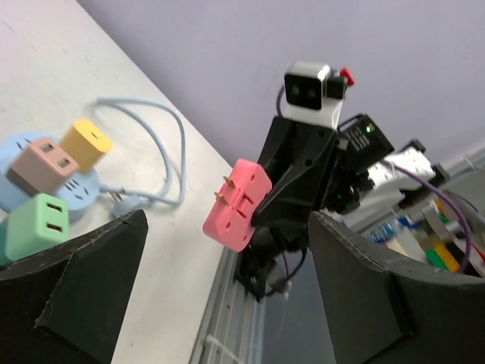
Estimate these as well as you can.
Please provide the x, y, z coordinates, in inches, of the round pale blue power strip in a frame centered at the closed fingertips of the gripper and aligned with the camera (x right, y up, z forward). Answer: [-6.3, 0.4, 6.7]
